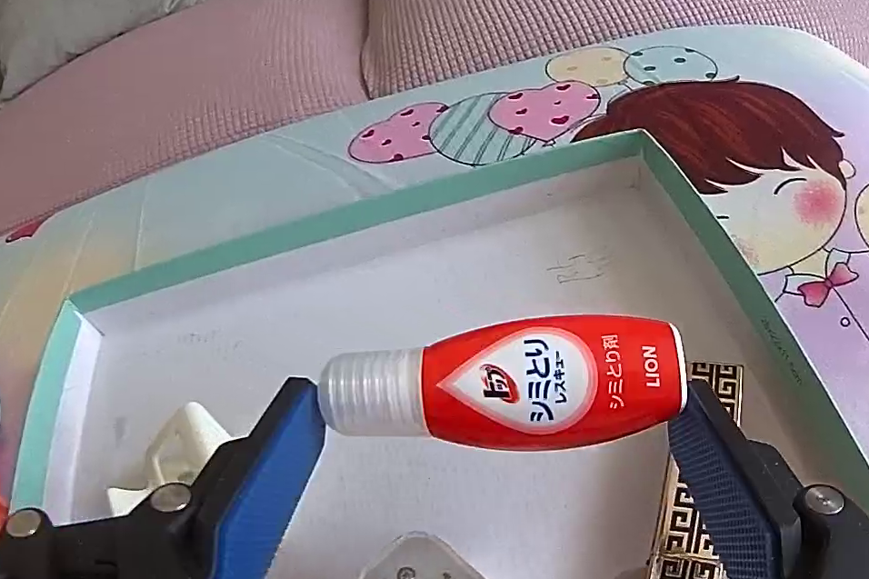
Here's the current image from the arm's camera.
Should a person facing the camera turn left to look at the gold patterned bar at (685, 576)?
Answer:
yes
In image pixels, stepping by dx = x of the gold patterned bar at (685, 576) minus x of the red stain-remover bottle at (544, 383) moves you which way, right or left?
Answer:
right
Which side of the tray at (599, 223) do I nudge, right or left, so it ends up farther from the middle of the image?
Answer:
left
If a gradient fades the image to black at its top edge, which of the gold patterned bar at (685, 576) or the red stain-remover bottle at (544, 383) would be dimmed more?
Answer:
the red stain-remover bottle
